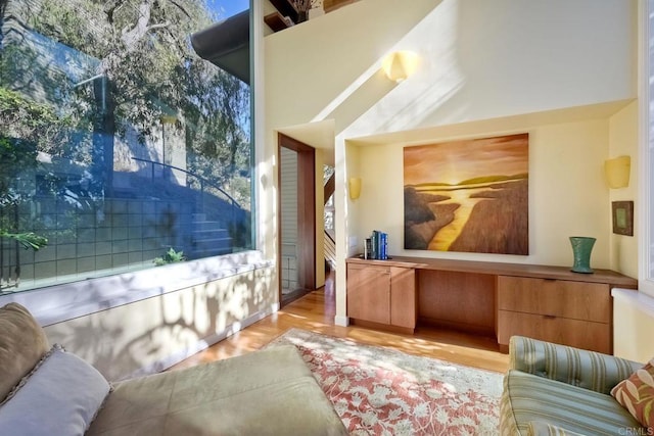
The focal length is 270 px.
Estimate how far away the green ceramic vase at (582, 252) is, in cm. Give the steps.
Opposite edges: (582, 236), (582, 273)
Real span ≈ 31.5 cm
Span in the image = 273 - 236 = 37 px
Depth = focal length * real span / span in the image = 270 * 31.5 / 37 = 229.9 cm
